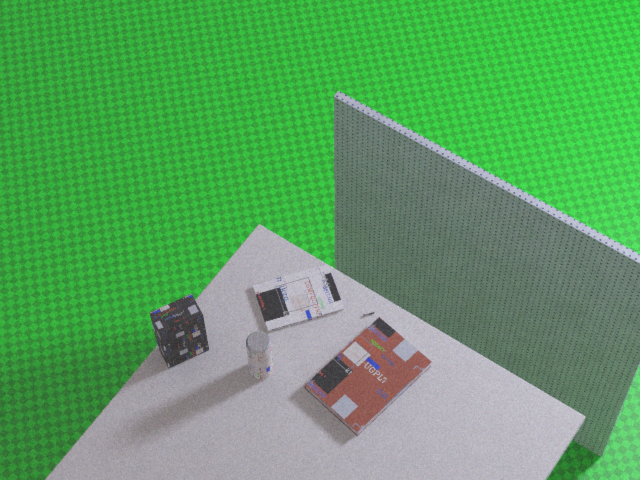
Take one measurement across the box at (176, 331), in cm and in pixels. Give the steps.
True size: about 11.1 cm
Edges: (156, 341), (203, 320)
Size in pixels = sqrt((203 - 156)^2 + (341 - 320)^2) = 51 px
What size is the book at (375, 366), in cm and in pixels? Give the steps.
True size: about 23.4 cm
Edges: (330, 410), (405, 339)
Size in pixels = sqrt((405 - 330)^2 + (410 - 339)^2) = 103 px
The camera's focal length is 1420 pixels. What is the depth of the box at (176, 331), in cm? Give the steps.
Depth = focal length * true size / size in pixels = 1420 * 11.1 / 51 = 309.1 cm
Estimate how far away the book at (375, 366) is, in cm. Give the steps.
Depth = focal length * true size / size in pixels = 1420 * 23.4 / 103 = 322.6 cm
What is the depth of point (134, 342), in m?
4.121
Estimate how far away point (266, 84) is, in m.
4.604
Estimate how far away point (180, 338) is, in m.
3.044
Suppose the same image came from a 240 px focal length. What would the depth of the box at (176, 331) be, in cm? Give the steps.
Depth = focal length * true size / size in pixels = 240 * 11.1 / 51 = 52.2 cm
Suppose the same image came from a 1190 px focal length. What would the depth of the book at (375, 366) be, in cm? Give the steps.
Depth = focal length * true size / size in pixels = 1190 * 23.4 / 103 = 270.3 cm
